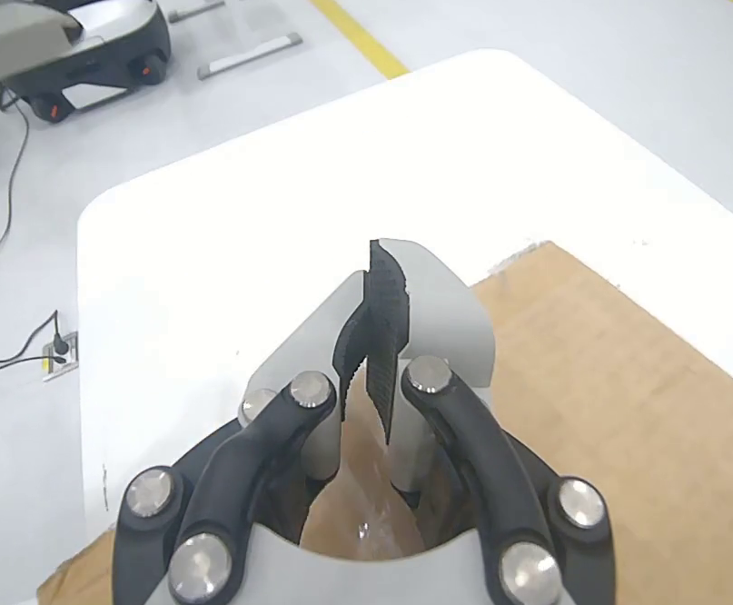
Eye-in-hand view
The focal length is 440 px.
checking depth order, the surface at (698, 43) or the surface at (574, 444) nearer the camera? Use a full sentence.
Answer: Looking at the surface at (698, 43) and the surface at (574, 444), what sits nearer the lens is the surface at (574, 444).
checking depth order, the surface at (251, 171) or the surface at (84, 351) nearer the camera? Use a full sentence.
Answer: Looking at the surface at (251, 171) and the surface at (84, 351), what sits nearer the lens is the surface at (84, 351).
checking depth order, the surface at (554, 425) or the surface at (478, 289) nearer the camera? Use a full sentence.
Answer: Looking at the surface at (554, 425) and the surface at (478, 289), what sits nearer the lens is the surface at (554, 425).
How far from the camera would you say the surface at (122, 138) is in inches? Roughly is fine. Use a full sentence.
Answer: Measured from the camera, the surface at (122, 138) is 65 inches away.
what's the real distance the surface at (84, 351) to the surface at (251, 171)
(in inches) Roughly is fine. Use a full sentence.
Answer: The real-world distance between the surface at (84, 351) and the surface at (251, 171) is approximately 10 inches.
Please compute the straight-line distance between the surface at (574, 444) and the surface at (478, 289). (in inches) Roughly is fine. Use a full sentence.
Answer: The vector from the surface at (574, 444) to the surface at (478, 289) has a length of 3 inches.
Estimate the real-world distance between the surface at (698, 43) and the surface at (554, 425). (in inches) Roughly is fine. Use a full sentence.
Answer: In the real scene, the surface at (698, 43) and the surface at (554, 425) are separated by 80 inches, point to point.
